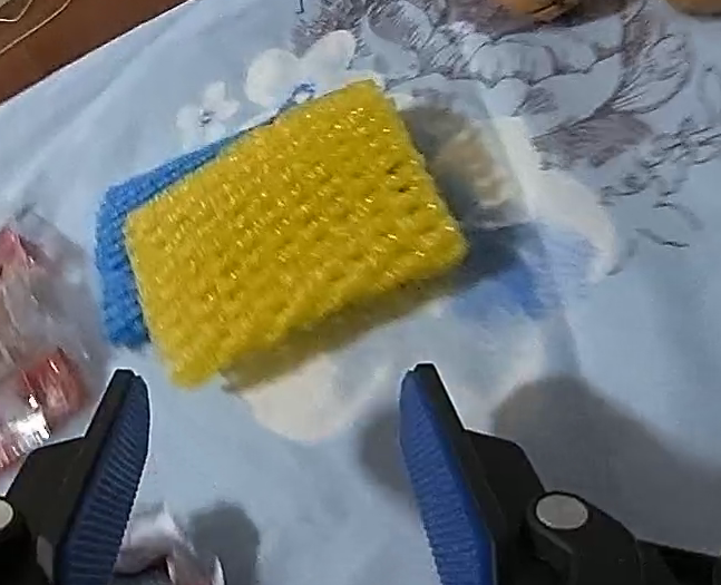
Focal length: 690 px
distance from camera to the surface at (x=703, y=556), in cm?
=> 7.9 centimeters.
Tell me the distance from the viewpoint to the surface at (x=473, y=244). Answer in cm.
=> 16.7 centimeters.
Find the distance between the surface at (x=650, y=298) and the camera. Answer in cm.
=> 14.4 centimeters.
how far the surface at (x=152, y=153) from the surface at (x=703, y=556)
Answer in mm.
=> 202 millimeters.
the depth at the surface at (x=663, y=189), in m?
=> 0.153 meters.
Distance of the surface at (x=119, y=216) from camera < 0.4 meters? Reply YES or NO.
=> YES.
